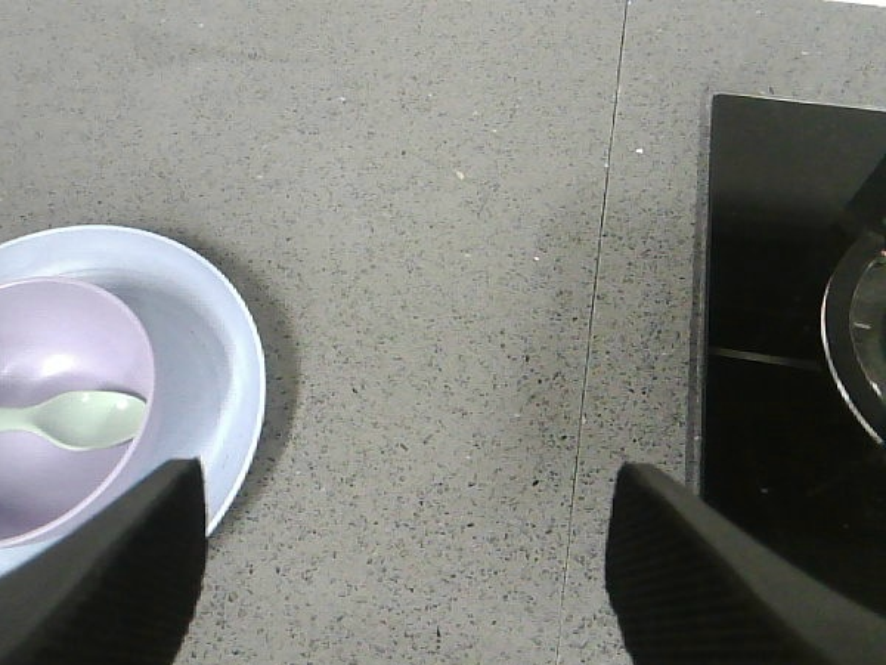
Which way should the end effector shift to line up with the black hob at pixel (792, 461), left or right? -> right
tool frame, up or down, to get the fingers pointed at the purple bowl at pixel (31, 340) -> down
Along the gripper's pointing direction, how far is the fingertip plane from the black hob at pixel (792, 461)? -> about 8.5 in
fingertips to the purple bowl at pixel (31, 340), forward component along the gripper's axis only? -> about 11.1 in
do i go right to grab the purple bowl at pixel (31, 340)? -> no
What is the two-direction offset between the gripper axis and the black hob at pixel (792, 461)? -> 7.5 in right; 4.8 in down
